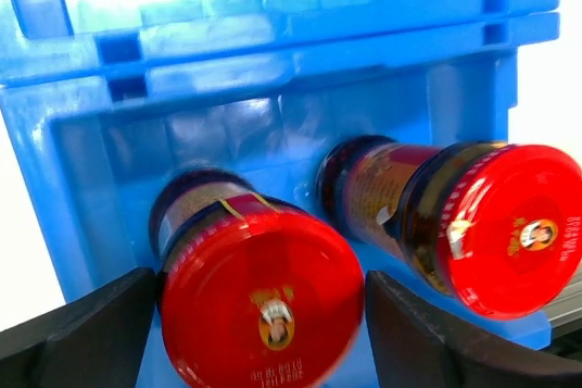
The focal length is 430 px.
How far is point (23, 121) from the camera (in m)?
0.123
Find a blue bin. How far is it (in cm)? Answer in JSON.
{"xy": [245, 77], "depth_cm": 13.8}
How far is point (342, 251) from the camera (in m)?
0.131
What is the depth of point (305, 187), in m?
0.269
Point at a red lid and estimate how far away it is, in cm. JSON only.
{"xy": [516, 218], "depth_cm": 14.8}
